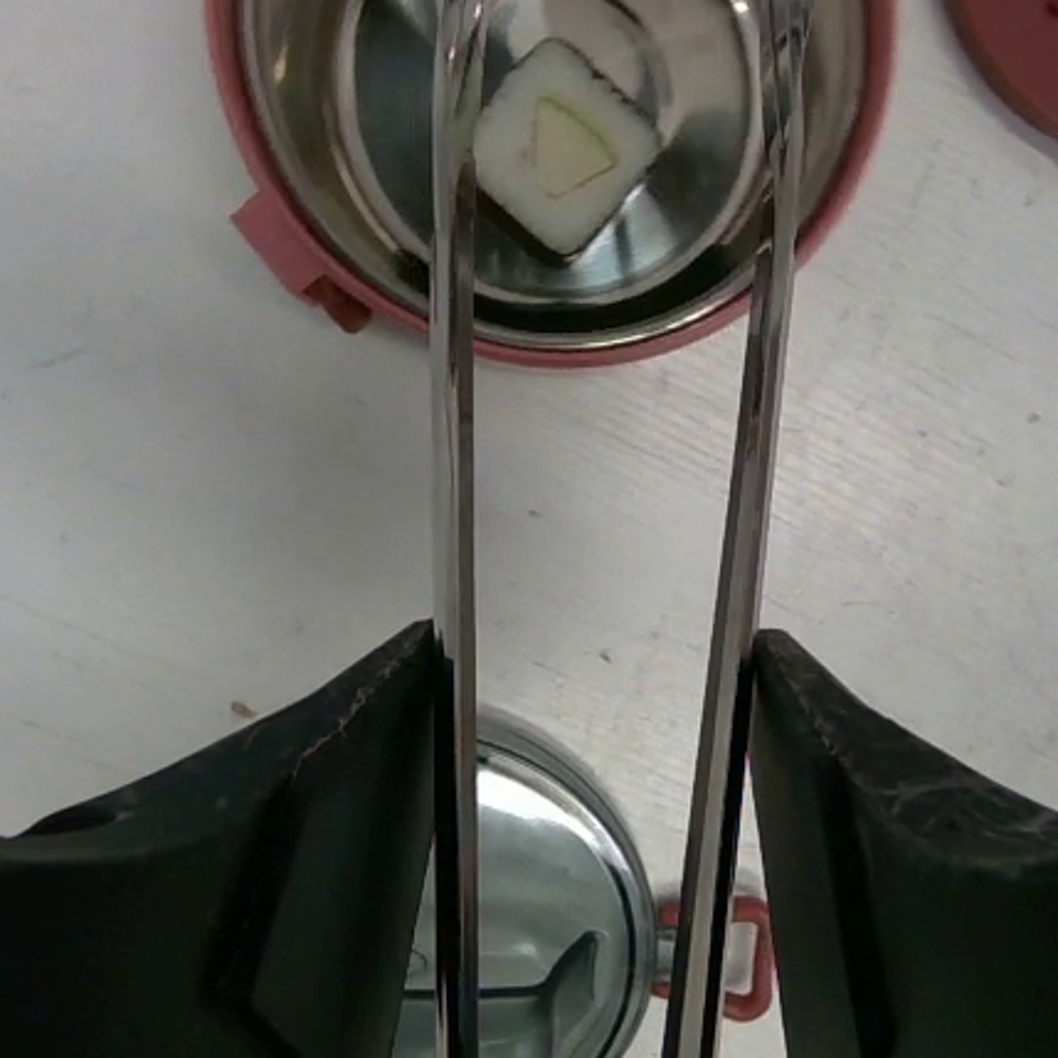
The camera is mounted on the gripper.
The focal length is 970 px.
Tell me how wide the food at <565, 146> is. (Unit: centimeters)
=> 4.0
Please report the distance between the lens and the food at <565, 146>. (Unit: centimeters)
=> 23.7
